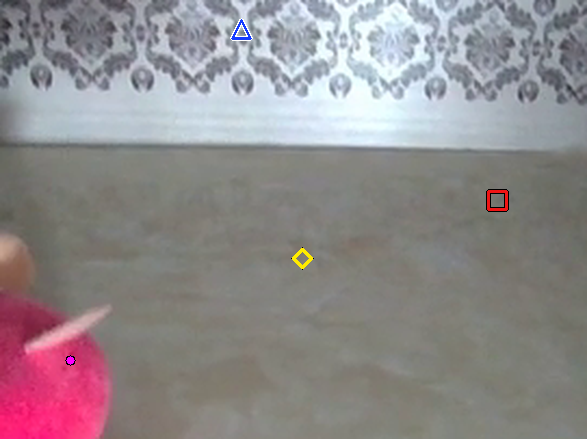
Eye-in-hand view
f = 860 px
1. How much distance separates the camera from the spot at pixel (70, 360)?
26.9 centimetres
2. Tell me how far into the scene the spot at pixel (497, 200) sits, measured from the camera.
49.5 centimetres
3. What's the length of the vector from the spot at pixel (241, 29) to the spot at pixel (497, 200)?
18.0 centimetres
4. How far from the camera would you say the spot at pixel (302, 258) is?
43.0 centimetres
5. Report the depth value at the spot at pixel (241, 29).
50.8 centimetres
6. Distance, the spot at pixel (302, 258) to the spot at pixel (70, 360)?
17.9 centimetres
